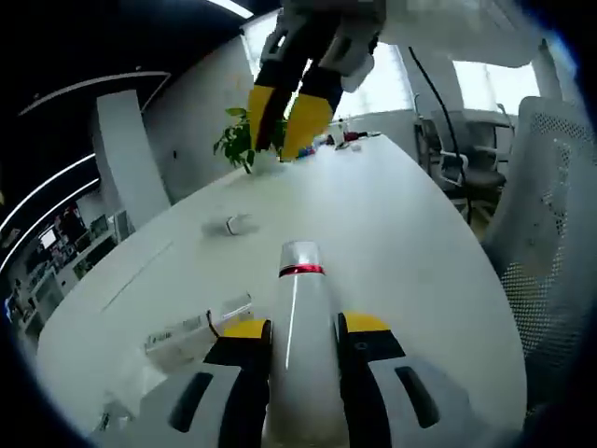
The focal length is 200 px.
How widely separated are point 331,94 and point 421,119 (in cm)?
227.2

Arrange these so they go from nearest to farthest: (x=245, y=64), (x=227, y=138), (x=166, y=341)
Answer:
(x=166, y=341), (x=227, y=138), (x=245, y=64)

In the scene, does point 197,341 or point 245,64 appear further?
point 245,64

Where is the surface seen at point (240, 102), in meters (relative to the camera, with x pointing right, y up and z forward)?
(-0.820, 1.605, 2.144)

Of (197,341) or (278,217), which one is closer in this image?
(197,341)

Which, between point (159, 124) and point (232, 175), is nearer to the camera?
point (232, 175)

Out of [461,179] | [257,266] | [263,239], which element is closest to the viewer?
[257,266]

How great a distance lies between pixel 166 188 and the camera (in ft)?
9.64

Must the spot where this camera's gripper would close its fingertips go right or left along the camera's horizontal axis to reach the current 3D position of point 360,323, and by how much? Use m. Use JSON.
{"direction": "right", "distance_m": 0.032}

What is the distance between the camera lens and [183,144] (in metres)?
2.60

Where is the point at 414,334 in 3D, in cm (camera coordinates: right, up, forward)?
(8.0, -7.9, 11.0)

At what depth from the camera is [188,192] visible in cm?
300.3

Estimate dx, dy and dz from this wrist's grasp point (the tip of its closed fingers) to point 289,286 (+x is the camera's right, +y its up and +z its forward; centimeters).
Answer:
(-0.7, 0.8, 0.9)

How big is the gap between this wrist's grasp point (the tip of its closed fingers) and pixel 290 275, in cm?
2.4

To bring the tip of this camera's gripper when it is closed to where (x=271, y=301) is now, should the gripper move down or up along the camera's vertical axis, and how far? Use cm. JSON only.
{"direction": "down", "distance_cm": 2.4}

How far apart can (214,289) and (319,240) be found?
0.15 metres

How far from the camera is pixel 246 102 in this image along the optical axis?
83.81 inches

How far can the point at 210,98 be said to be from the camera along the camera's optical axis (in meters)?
2.19

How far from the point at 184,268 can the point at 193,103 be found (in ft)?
10.28

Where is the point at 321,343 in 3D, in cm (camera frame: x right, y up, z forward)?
(1.0, -6.1, 8.9)

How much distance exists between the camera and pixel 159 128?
2.56 m

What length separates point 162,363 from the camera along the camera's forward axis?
10.8 cm

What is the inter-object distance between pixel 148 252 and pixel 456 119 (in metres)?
1.93

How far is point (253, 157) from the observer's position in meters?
0.82

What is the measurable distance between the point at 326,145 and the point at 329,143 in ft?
0.11

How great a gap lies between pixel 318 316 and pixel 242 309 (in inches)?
2.60

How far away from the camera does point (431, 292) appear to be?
13.5cm
